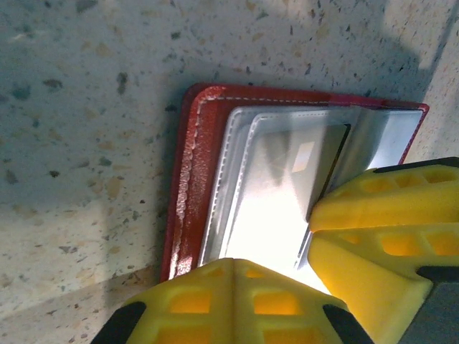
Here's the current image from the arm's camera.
To line the gripper up with the red card holder seen at (x=208, y=105), it should move 6 mm to the left and 57 mm up.
The camera depth at the red card holder seen at (x=208, y=105) is 66 mm.
